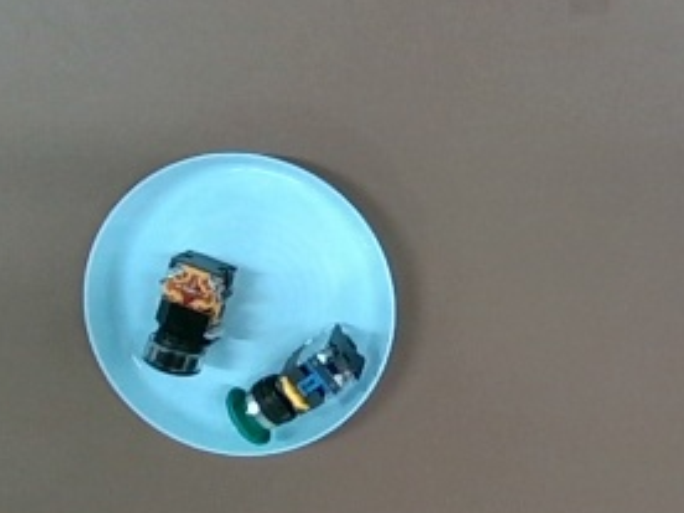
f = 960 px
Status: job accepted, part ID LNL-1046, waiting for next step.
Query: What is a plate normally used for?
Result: It is normally used for holding or serving food.
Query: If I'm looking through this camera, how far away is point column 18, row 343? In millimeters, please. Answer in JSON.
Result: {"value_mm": 635}
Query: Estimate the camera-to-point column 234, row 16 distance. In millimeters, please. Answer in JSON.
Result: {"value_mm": 565}
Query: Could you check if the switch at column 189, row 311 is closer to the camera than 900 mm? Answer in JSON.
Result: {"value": true}
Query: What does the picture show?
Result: Two push-button switch parts, one with a green end and one with an orange section, lie on a round light blue plate on a brownish-grey surface.
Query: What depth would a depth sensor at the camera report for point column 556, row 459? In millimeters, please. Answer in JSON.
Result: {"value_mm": 591}
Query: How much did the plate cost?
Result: Can't tell from a photo.
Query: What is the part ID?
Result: LNL-1046
